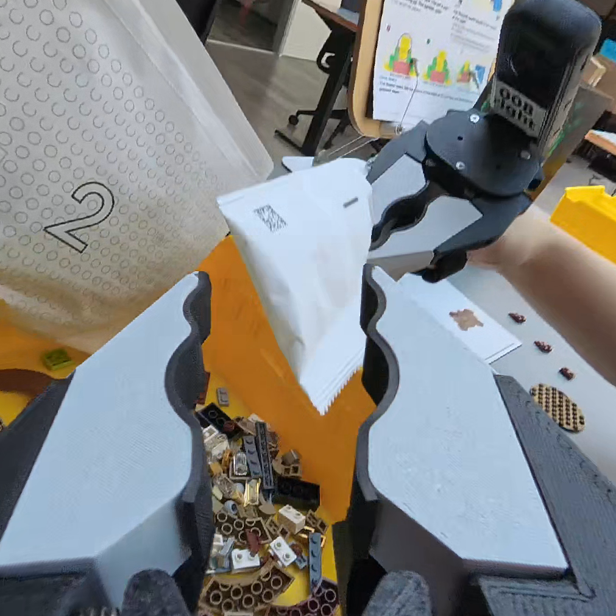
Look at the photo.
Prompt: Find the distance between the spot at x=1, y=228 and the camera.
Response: 0.24 meters.

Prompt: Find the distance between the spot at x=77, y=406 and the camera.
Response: 0.08 meters.

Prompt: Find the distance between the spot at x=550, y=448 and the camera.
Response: 0.08 meters.

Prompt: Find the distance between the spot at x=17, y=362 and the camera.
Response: 0.33 meters.

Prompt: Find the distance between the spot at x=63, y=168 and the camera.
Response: 0.25 meters.

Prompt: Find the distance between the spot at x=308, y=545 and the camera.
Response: 0.31 meters.

